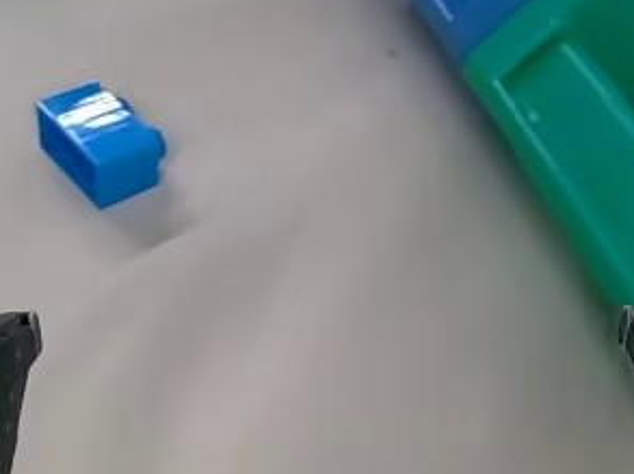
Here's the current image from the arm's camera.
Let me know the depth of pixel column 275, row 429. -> Pixel column 275, row 429 lies at roughly 18.8 centimeters from the camera.
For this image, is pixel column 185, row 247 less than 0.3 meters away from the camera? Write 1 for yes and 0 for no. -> 1
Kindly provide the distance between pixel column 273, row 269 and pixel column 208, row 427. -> The real-world distance between pixel column 273, row 269 and pixel column 208, row 427 is approximately 5.0 centimeters.
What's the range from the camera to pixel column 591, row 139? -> The depth of pixel column 591, row 139 is 21.2 centimeters.
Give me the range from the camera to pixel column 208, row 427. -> Pixel column 208, row 427 sits 18.7 centimeters from the camera.
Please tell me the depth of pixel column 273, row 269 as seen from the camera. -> Looking through the camera, pixel column 273, row 269 is about 22.2 centimeters away.
